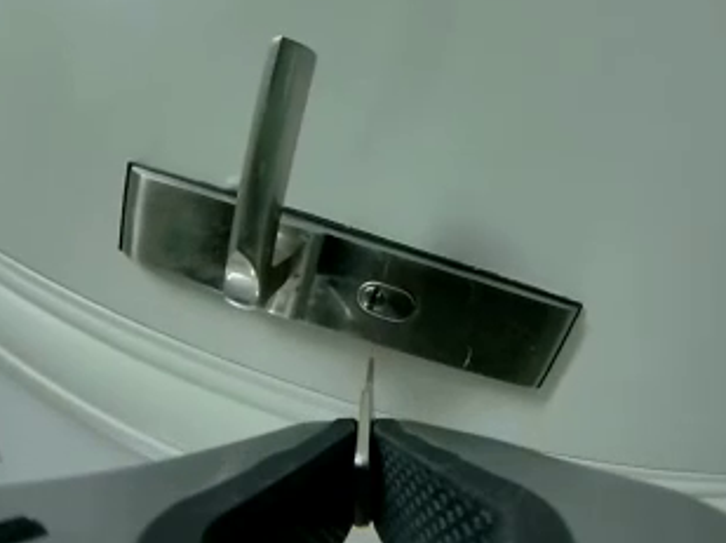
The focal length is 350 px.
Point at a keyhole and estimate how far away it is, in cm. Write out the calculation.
Pixel: (386, 295)
Endpoints: (359, 292), (414, 311)
Span in pixels = sqrt((414 - 359)**2 + (311 - 292)**2) = 58 px
Physical span ~ 3.7 cm
Depth = focal length * physical span / span in pixels = 350 * 3.7 / 58 = 22.3 cm
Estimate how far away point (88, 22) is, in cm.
19.6
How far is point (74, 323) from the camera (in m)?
0.255
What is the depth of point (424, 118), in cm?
19.6
